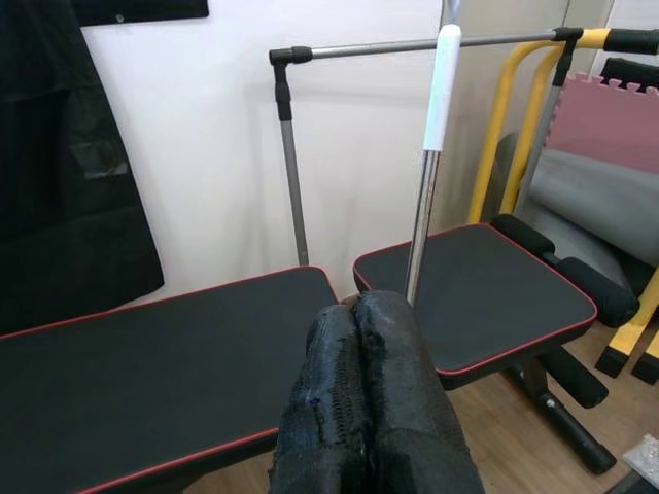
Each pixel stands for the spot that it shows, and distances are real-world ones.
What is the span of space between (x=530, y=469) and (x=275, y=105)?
902 mm

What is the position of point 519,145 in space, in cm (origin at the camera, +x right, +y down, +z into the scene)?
(51.1, -28.4, 115.2)

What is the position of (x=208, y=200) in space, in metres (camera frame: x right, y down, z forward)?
(-0.255, -0.095, 0.828)

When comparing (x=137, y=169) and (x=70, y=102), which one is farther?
(x=137, y=169)

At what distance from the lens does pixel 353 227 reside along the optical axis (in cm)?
106.3

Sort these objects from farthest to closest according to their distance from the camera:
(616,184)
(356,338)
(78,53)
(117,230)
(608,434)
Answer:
(616,184) → (608,434) → (117,230) → (78,53) → (356,338)

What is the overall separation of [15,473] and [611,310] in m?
0.77

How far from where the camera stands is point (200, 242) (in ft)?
2.83

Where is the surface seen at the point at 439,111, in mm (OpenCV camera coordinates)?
(115, -151, 461)

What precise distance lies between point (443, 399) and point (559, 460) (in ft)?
3.31

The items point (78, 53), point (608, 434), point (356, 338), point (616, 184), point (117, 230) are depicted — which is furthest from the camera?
point (616, 184)

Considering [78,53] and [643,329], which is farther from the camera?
[643,329]

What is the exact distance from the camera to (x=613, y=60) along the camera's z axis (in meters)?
1.22

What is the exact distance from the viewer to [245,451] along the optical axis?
1.476 ft

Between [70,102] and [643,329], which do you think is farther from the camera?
[643,329]

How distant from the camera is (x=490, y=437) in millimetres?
903

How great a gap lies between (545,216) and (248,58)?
878 millimetres

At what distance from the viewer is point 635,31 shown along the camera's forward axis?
844 millimetres

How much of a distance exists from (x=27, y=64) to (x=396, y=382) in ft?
2.27

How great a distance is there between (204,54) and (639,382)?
1193 mm

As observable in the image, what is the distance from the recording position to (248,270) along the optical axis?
0.96 m

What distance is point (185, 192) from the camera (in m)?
0.80

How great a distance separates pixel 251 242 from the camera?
92.6 cm
